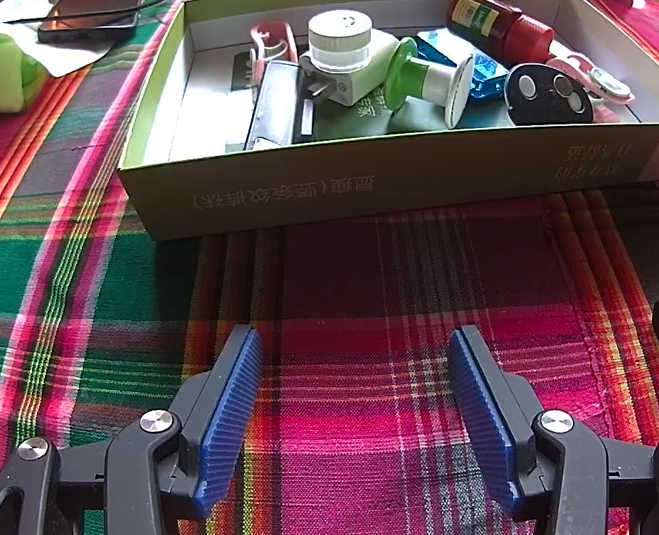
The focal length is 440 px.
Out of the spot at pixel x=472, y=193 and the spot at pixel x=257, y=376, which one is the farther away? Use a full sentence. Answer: Comparing the spot at pixel x=257, y=376 and the spot at pixel x=472, y=193, the more distant object is the spot at pixel x=472, y=193.
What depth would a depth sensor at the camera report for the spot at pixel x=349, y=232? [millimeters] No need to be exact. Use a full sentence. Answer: Seen from the camera, the spot at pixel x=349, y=232 lies at a depth of 152 mm.
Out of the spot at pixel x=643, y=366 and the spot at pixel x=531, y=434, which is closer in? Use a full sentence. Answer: For the spot at pixel x=643, y=366 versus the spot at pixel x=531, y=434, closer to the camera is the spot at pixel x=531, y=434.
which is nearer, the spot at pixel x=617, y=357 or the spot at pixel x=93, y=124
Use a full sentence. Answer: Comparing the spot at pixel x=617, y=357 with the spot at pixel x=93, y=124, the nearer to the camera is the spot at pixel x=617, y=357.
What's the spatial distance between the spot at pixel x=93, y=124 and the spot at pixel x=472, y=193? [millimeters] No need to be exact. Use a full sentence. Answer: The estimated distance from the spot at pixel x=472, y=193 to the spot at pixel x=93, y=124 is 192 mm.
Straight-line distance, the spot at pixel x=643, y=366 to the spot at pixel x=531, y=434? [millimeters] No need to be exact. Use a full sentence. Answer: Measured in 3D, the distance from the spot at pixel x=643, y=366 to the spot at pixel x=531, y=434 is 79 mm.
